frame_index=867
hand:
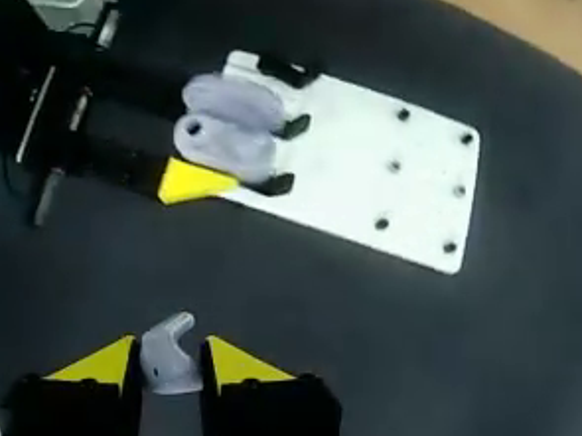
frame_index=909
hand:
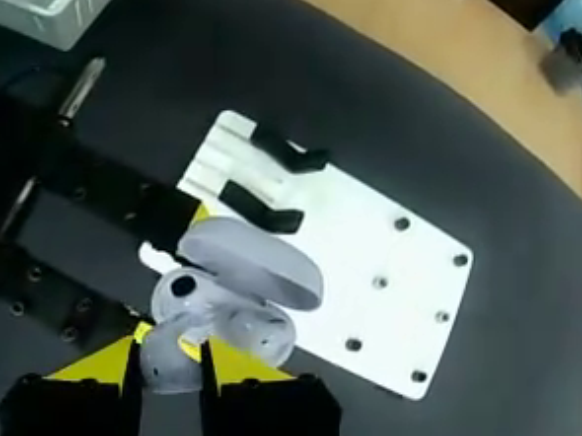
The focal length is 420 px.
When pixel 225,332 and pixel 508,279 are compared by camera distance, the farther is pixel 508,279.
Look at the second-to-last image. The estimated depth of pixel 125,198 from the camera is 39.5 cm.
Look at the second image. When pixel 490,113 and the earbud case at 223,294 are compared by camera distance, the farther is pixel 490,113.
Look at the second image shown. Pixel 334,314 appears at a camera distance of 35.7 cm.
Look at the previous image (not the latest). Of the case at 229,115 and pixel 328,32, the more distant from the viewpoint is pixel 328,32.
